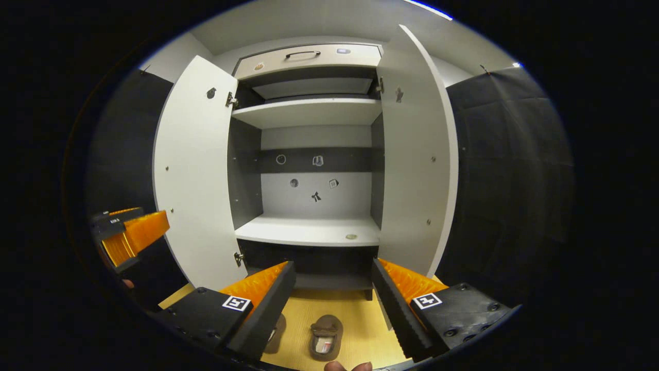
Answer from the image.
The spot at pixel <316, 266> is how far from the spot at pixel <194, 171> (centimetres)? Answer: 57.0cm
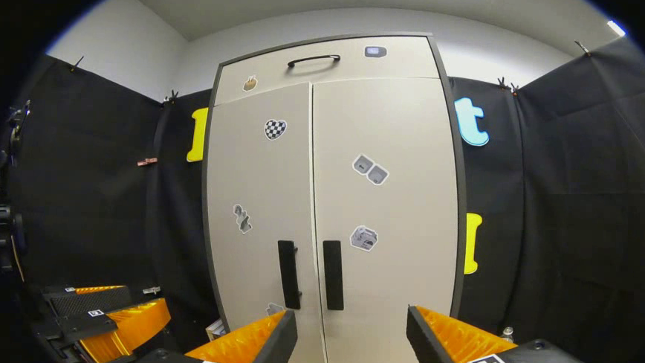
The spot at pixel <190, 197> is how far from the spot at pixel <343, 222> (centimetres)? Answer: 88.7cm
